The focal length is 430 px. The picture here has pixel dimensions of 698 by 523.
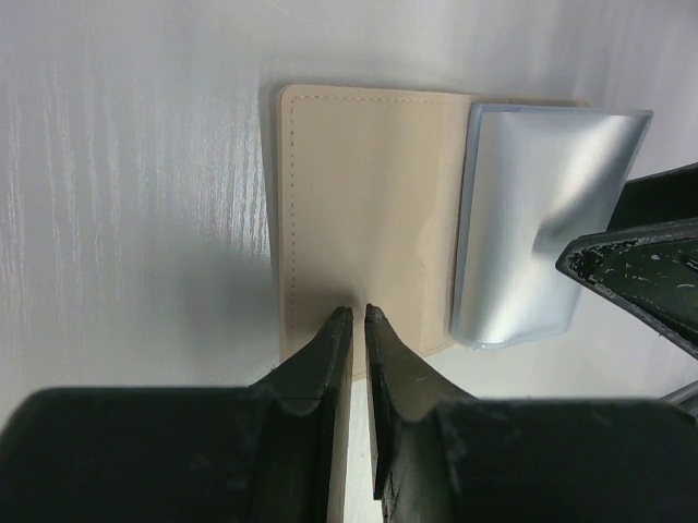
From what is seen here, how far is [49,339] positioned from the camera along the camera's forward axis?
0.341 ft

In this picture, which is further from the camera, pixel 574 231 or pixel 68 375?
pixel 574 231

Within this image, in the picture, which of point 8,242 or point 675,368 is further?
point 675,368

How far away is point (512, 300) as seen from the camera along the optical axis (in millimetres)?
173

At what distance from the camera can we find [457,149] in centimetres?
16.0

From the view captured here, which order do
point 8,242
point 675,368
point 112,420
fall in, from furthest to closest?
1. point 675,368
2. point 8,242
3. point 112,420

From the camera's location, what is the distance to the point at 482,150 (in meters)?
0.157

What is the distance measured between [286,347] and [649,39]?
0.237 m

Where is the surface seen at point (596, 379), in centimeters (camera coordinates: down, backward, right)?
(8.2, -29.4, 16.8)

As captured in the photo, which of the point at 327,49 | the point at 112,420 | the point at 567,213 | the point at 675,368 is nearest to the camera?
the point at 112,420

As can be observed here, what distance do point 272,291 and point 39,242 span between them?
0.061 meters

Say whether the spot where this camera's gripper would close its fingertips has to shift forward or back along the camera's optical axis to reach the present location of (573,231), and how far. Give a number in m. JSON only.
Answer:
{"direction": "forward", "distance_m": 0.024}

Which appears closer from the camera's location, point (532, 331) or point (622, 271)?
point (622, 271)

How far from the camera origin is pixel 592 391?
0.297 metres

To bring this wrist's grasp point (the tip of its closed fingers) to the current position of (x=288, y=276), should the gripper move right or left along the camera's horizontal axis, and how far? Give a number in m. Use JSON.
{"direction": "left", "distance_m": 0.022}

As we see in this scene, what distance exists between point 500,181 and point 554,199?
0.083 feet

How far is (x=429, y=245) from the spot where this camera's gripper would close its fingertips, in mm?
41

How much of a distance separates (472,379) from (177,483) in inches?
7.81

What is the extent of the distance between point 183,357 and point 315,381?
2.36 inches

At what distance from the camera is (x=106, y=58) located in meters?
0.095

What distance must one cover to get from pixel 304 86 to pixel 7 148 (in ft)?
0.239

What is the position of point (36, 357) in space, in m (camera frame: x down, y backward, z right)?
(0.024, -0.103, -0.078)

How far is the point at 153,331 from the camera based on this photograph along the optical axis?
11.7 centimetres

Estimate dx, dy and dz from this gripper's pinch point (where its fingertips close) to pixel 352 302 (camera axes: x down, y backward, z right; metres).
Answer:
(-0.005, -0.004, -0.002)

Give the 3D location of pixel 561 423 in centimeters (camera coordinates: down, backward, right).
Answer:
(1.2, -3.2, 1.6)

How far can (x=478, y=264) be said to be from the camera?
169 mm

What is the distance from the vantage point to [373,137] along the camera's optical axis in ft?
0.456
